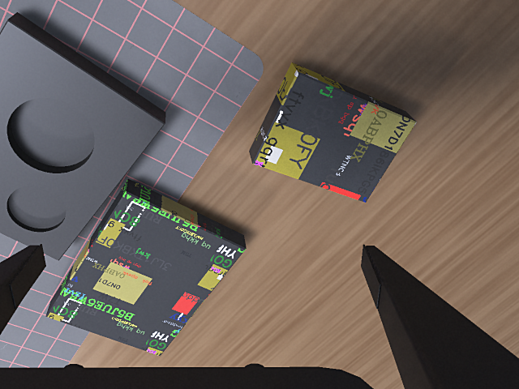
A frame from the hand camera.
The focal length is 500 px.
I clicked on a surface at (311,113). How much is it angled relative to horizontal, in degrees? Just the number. 0
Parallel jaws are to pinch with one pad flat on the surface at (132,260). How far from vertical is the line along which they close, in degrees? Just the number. 0
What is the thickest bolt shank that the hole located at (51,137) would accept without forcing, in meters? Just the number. 0.04
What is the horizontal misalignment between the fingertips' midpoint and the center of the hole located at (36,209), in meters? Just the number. 0.09
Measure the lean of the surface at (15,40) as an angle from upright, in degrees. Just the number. 90
